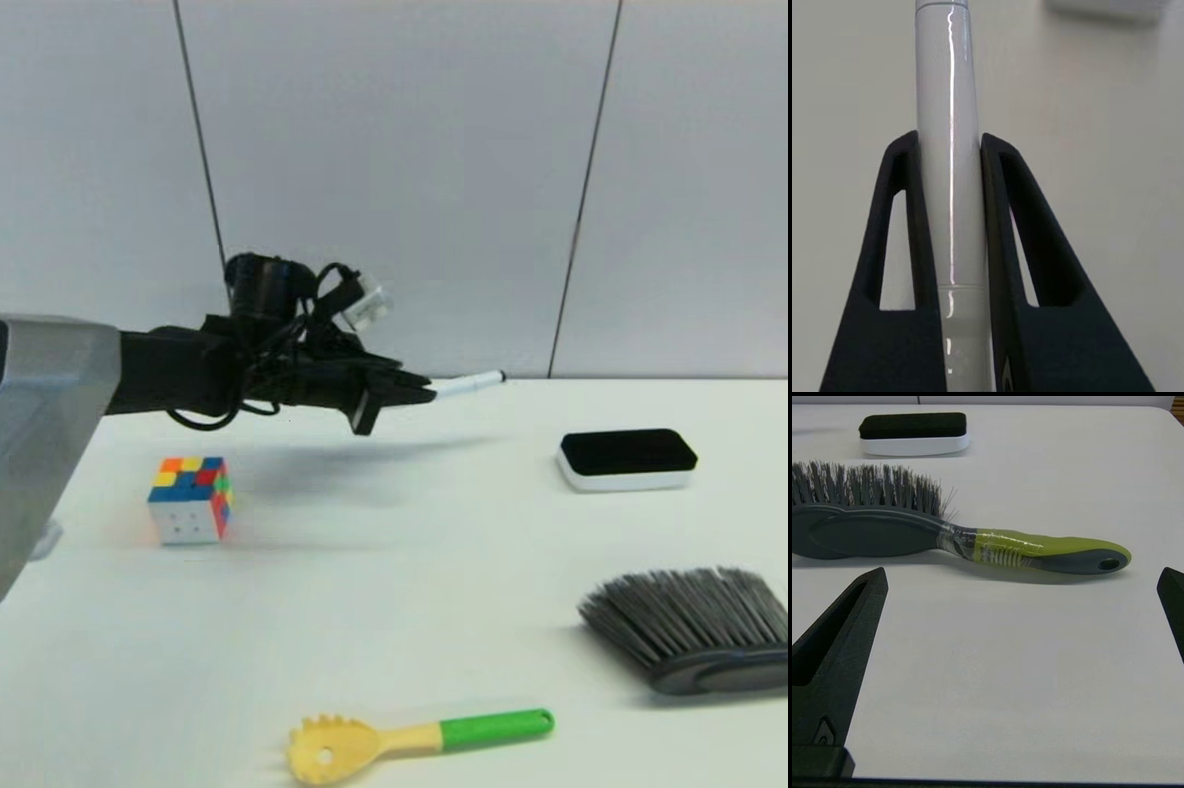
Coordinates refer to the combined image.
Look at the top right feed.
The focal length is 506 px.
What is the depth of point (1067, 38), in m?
0.249
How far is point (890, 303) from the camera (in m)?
0.189
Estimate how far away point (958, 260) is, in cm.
11.1
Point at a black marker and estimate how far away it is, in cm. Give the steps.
Location: (947, 119)
Edges: (922, 162), (978, 157)
Span in the image = sqrt((978 - 922)**2 + (162 - 157)**2) = 56 px
True span ~ 1.4 cm
Distance from the camera = focal length * true span / span in the image = 506 * 1.4 / 56 = 12.7 cm
